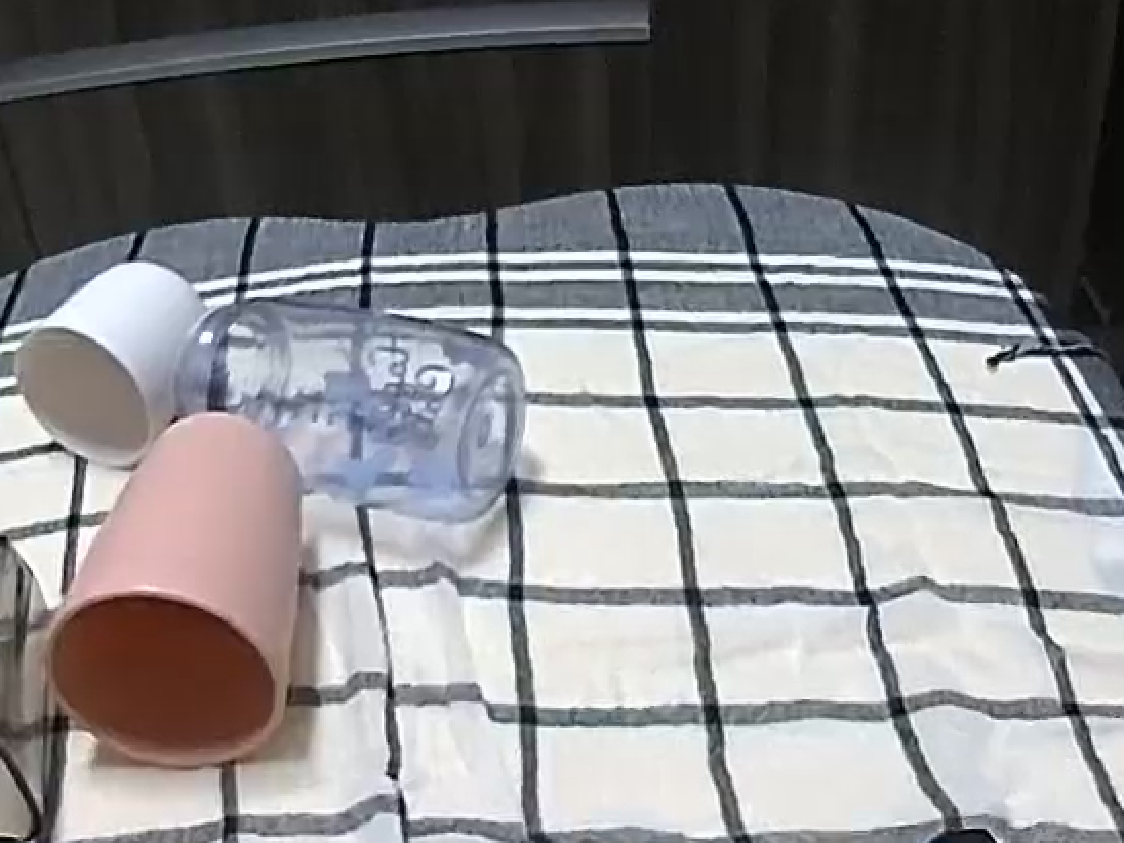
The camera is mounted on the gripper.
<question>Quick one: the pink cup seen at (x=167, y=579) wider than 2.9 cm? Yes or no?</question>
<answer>yes</answer>
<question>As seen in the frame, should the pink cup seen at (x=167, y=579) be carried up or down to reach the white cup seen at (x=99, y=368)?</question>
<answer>up</answer>
